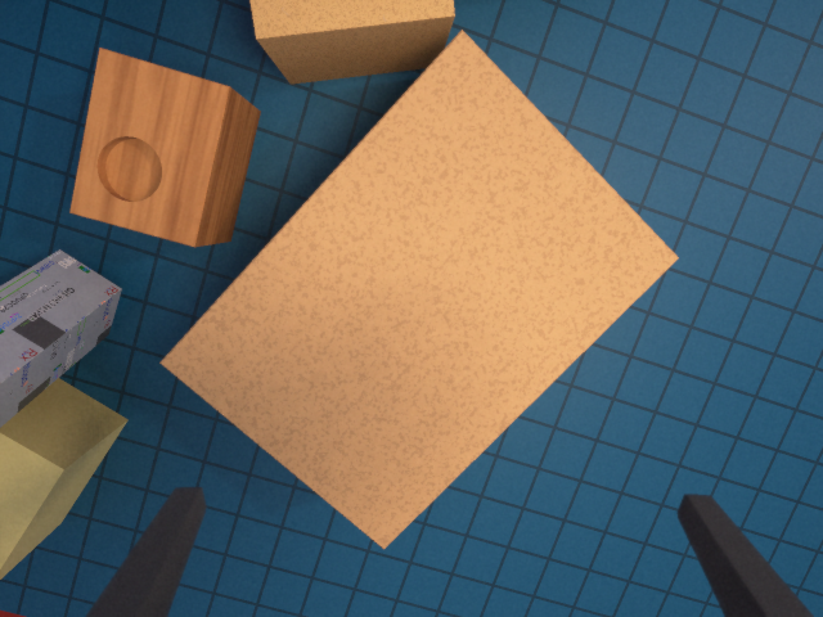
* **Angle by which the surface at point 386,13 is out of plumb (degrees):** 90
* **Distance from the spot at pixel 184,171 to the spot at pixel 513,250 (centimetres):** 17
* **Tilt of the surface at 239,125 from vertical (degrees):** 0
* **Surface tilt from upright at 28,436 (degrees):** 0
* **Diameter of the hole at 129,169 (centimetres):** 3
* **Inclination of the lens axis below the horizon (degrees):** 80
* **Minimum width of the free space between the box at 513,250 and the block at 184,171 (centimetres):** 3
